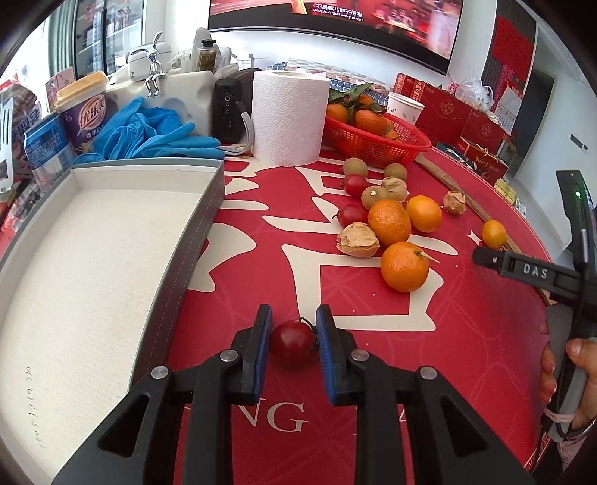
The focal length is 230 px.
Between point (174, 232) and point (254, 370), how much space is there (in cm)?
12.7

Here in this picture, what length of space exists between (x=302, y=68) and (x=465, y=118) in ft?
3.637

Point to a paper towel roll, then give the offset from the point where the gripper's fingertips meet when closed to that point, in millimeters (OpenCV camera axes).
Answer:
[289,118], offset (-3, -165, 60)

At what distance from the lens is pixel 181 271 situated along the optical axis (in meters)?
0.117

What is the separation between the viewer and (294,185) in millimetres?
211

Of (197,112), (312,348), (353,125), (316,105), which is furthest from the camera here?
(353,125)

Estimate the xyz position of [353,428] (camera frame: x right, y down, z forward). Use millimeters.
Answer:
(32, 91, 92)

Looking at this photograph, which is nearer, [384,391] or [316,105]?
[384,391]

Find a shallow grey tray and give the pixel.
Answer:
[93,261]

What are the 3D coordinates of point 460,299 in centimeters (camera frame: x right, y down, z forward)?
(13.8, 3.7, 15.0)

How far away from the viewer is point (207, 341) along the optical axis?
0.114m

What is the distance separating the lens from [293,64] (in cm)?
114.0

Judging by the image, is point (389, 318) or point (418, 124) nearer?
point (389, 318)

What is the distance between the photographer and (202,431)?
4.3 cm

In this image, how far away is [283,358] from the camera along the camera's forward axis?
10.5 centimetres

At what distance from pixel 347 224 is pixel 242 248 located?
0.263ft

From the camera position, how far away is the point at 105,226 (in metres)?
0.150

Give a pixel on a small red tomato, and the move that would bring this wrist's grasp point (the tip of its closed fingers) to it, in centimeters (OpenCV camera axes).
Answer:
(292, 342), offset (0.0, 0.7, -2.8)

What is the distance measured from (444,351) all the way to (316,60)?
75.41 inches

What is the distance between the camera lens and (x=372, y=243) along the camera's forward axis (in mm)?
145
